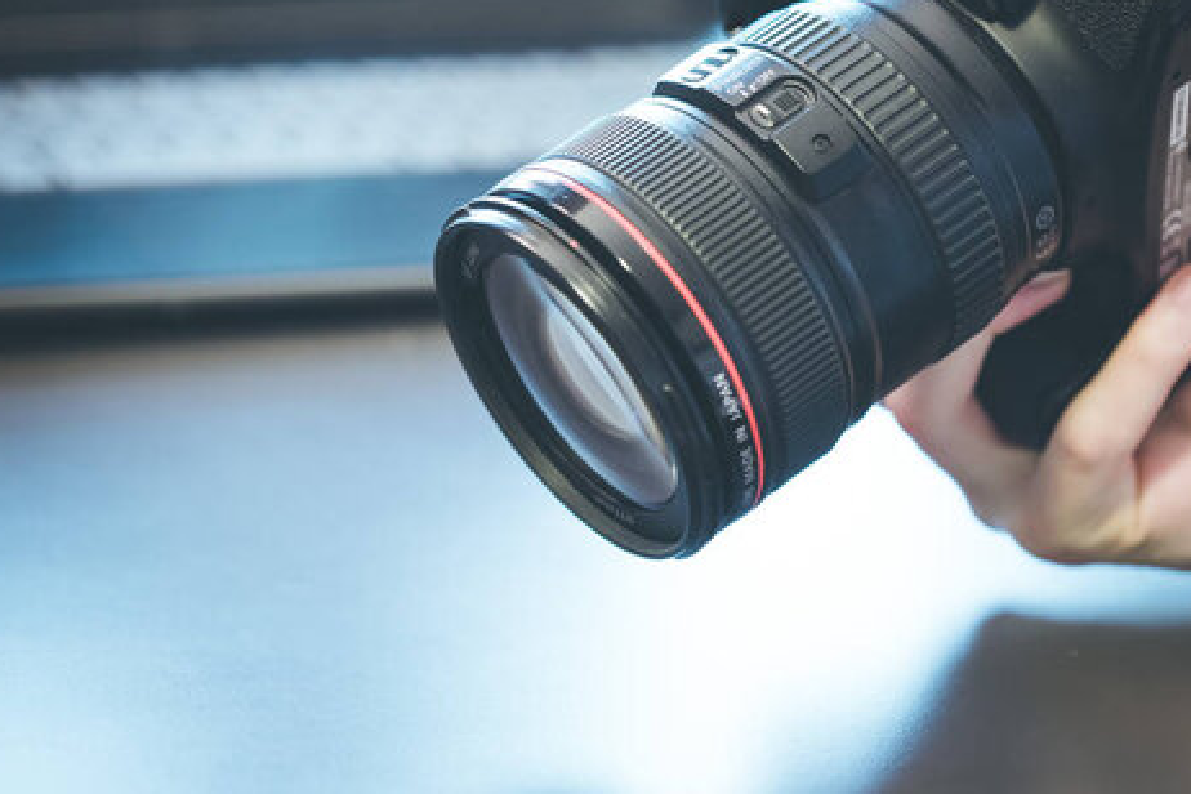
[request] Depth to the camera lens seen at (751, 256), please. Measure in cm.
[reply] Roughly 41.9cm from the viewpoint.
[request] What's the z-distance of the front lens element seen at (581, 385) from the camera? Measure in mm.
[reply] Somewhere near 457mm.
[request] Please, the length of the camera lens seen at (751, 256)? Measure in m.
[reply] Estimated 0.109m.
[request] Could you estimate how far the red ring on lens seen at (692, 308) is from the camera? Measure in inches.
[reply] I'd estimate 16.1in.
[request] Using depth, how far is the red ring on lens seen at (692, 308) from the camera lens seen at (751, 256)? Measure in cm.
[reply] About 1.7cm apart.
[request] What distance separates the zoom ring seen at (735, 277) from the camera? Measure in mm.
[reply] Approximately 416mm.
